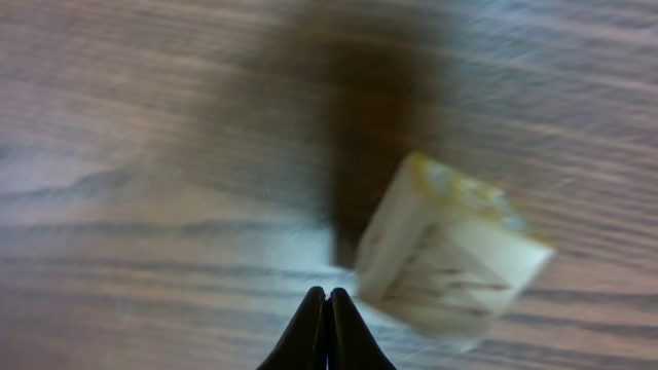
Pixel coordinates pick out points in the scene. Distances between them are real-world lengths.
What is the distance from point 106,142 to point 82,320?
87 mm

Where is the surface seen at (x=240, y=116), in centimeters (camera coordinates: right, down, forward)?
(-2.5, -2.0, 9.8)

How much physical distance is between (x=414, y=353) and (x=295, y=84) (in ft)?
0.319

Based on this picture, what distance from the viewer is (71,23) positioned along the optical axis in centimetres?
9.8

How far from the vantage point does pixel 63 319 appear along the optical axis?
145 millimetres

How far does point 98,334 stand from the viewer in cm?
14.4

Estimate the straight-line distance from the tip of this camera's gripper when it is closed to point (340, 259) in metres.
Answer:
0.017

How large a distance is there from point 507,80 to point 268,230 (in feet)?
0.263

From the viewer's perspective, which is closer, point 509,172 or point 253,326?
point 509,172

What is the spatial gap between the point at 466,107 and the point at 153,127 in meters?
0.092

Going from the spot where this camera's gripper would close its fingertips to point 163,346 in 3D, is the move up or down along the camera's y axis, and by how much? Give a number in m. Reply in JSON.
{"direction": "down", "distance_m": 0.034}

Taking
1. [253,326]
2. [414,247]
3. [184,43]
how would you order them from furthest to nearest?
[253,326] → [184,43] → [414,247]

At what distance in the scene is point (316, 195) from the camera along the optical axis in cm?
10.2

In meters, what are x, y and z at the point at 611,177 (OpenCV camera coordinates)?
(0.073, -0.002, 0.084)

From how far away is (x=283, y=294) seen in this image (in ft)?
0.384

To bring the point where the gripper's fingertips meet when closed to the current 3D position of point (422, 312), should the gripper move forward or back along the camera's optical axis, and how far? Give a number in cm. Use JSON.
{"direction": "back", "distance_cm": 1.9}

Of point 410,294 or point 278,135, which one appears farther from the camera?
point 278,135

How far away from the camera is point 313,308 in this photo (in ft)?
0.253

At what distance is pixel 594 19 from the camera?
0.243 ft

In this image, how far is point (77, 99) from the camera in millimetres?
106

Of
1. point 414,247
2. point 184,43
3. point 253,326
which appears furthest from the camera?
point 253,326

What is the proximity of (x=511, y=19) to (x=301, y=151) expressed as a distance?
0.062m

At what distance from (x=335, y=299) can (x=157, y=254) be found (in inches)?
2.98

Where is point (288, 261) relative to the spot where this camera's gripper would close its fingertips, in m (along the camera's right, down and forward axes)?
(-0.012, -0.009, 0.017)

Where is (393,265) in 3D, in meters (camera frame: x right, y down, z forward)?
(0.015, 0.018, 0.074)

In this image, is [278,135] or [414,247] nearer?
[414,247]

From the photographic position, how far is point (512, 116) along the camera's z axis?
0.084 meters
